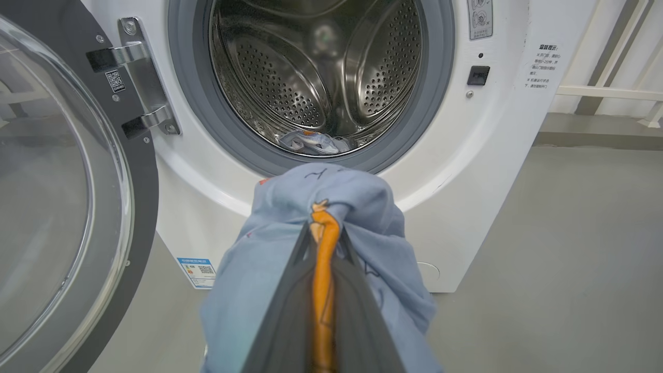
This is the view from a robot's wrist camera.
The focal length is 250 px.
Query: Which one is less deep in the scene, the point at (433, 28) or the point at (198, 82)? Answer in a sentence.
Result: The point at (433, 28) is closer.
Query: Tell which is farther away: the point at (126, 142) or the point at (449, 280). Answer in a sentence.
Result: My answer is the point at (449, 280).
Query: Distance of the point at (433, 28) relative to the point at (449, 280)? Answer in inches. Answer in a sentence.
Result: That's roughly 18 in.
